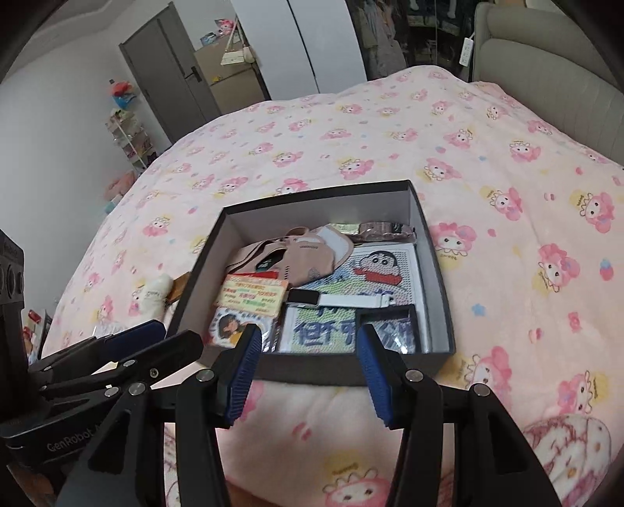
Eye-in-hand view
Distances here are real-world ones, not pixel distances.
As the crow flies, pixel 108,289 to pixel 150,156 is 2236 mm.
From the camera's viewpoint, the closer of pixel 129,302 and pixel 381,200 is pixel 381,200.
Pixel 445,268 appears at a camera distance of 296 mm.
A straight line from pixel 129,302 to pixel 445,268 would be 624 mm long.
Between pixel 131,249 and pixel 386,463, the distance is 707 mm.
